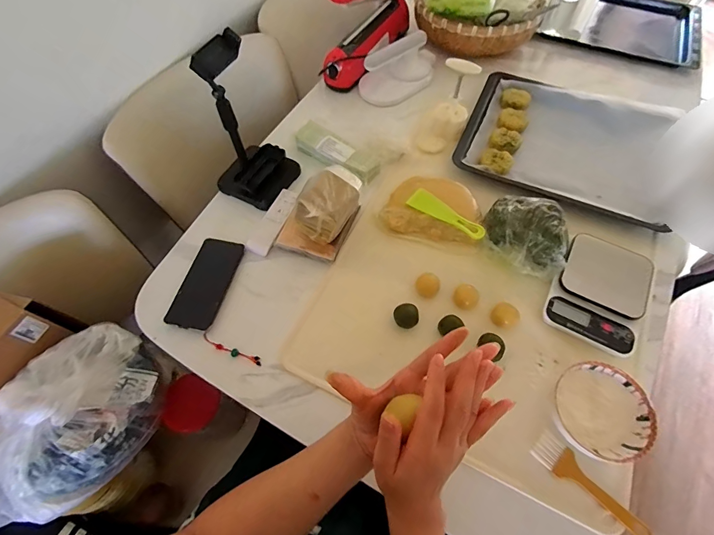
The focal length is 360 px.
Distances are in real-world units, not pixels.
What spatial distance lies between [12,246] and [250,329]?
1.351 feet

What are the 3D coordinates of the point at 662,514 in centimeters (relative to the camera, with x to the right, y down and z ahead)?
(88.1, 71.1, 104.5)

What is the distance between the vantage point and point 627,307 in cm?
53.1

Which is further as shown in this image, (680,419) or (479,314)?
(680,419)

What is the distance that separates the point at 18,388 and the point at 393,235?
1.782 ft

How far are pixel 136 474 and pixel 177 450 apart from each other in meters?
0.07

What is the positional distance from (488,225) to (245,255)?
16.33 inches

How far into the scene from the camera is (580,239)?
59.5 centimetres

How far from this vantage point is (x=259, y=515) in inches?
14.43

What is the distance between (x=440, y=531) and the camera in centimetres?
33.4

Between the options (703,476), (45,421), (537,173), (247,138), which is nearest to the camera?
(45,421)

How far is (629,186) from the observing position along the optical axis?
67.8 cm

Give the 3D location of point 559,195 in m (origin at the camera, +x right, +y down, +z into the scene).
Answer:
(0.378, -0.135, 0.675)

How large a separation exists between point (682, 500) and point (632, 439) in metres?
0.97

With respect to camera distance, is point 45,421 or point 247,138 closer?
point 45,421

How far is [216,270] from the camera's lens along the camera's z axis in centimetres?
60.3

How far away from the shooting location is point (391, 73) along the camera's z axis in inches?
32.63

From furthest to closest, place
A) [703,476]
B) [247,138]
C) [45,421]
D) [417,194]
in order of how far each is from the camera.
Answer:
[703,476]
[247,138]
[417,194]
[45,421]

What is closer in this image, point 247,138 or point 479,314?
point 479,314

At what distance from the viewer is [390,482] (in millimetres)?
324

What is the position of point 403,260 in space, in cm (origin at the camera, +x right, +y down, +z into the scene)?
(7.9, -1.2, 61.2)

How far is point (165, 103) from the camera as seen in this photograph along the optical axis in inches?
28.02

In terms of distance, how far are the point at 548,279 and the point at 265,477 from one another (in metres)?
0.50
